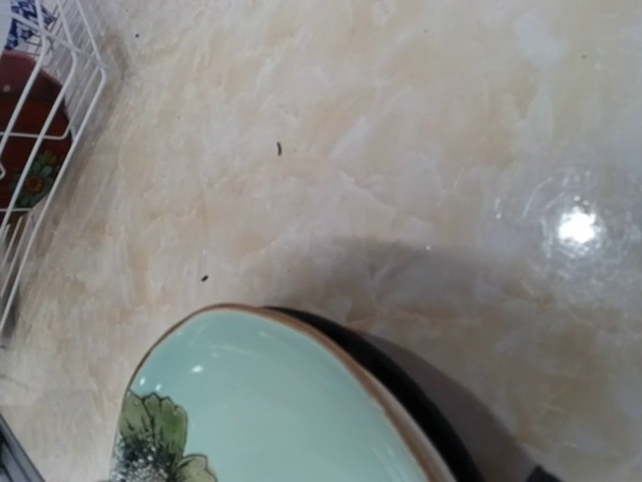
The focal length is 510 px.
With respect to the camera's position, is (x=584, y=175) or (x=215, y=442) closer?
(x=584, y=175)

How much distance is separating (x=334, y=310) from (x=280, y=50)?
145 millimetres

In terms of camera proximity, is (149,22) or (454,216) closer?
(454,216)

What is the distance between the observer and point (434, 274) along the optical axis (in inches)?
7.20

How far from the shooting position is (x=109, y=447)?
1.073ft

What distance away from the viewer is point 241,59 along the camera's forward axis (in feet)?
0.956

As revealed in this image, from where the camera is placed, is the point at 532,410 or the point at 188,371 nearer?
the point at 532,410

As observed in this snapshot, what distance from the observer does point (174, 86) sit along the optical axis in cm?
34.2

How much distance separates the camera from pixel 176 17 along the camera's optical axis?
36.4cm

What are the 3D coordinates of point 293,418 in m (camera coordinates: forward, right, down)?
(0.163, -0.007, 0.058)

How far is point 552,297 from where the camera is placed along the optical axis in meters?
0.153

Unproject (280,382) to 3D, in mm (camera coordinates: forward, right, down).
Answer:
(164, -12, 46)

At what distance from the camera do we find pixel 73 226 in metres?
0.429

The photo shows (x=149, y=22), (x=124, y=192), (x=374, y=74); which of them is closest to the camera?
(x=374, y=74)

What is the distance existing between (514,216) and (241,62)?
0.634 feet

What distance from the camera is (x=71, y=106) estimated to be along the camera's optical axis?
0.495 metres

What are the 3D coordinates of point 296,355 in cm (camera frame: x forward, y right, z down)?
(15.4, -0.6, 3.5)

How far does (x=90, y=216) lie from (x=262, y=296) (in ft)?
0.768

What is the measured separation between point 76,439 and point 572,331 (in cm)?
36.9

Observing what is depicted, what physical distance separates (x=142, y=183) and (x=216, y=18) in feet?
0.406

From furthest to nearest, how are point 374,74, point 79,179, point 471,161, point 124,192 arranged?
1. point 79,179
2. point 124,192
3. point 374,74
4. point 471,161

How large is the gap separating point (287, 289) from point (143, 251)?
14.2cm

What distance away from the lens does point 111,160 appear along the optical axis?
1.292 feet
